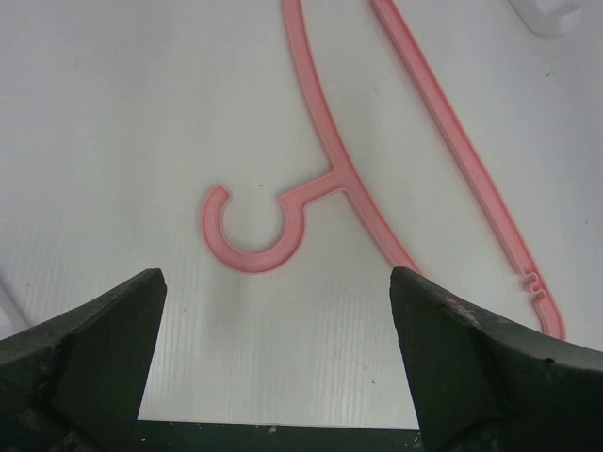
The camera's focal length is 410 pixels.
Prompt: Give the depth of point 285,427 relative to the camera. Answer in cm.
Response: around 29.4 cm

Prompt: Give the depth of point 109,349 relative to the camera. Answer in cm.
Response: around 9.8 cm

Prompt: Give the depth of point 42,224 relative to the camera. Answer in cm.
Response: around 28.3 cm

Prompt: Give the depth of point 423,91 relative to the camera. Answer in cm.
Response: around 34.7 cm

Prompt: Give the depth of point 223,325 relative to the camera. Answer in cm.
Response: around 29.5 cm

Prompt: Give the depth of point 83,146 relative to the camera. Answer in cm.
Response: around 29.7 cm

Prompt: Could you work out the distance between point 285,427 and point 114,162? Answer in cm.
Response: around 23.4 cm

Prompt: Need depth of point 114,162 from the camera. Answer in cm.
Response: around 29.9 cm

